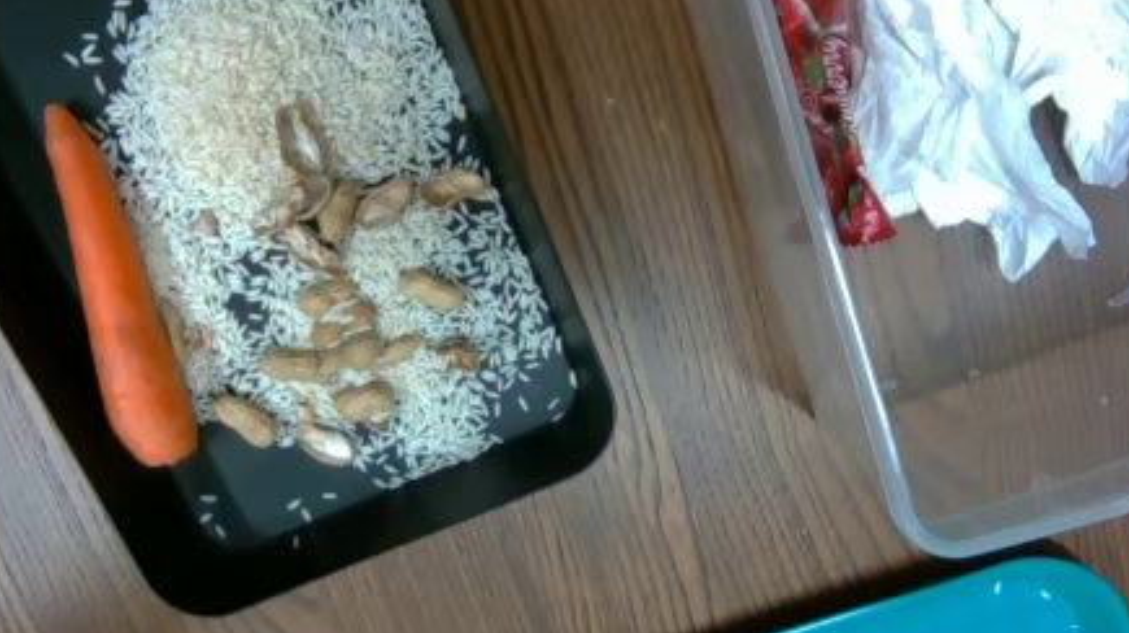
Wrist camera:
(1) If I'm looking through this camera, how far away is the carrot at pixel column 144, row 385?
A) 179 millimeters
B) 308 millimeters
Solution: B
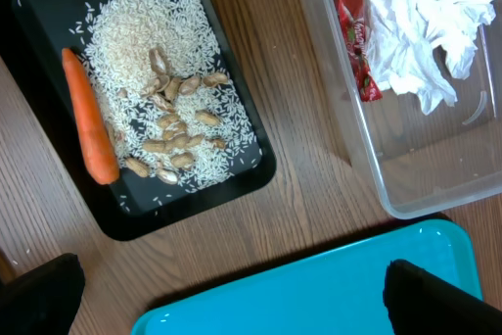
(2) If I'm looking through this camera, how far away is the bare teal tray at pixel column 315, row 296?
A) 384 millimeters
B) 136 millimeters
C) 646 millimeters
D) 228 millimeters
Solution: A
